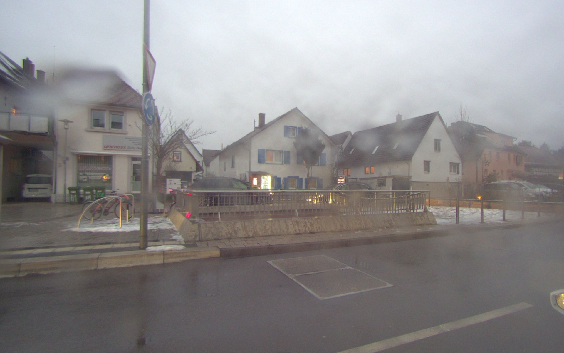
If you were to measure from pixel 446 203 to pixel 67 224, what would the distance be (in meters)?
19.0

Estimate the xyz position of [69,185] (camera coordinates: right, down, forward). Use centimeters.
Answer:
(-1334, 40, 1799)

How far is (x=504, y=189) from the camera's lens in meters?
17.4

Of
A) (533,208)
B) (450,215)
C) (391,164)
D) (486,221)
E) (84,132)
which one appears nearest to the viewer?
(486,221)

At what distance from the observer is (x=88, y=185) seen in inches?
695

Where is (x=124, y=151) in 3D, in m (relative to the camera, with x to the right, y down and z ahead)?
(-10.83, -1.73, 19.58)

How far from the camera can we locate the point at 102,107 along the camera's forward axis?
19.4 meters

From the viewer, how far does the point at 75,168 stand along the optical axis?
18.7 m

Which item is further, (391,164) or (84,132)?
(391,164)

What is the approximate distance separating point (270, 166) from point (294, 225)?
719 inches

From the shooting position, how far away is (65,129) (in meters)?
18.4

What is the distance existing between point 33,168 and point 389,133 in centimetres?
3624

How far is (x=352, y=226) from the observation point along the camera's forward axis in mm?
7871

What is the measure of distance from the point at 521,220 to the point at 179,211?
481 inches

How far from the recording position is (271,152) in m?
25.6

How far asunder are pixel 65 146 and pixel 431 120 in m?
34.2

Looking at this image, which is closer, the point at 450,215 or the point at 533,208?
the point at 450,215

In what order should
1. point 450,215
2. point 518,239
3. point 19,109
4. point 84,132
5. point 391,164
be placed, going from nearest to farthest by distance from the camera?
1. point 518,239
2. point 450,215
3. point 84,132
4. point 19,109
5. point 391,164

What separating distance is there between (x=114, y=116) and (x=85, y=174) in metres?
5.68

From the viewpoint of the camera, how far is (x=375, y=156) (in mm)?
35806

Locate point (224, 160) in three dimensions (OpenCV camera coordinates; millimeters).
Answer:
(-6759, -1945, 32830)

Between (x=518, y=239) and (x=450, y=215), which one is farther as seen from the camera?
(x=450, y=215)

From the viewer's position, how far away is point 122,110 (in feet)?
65.0
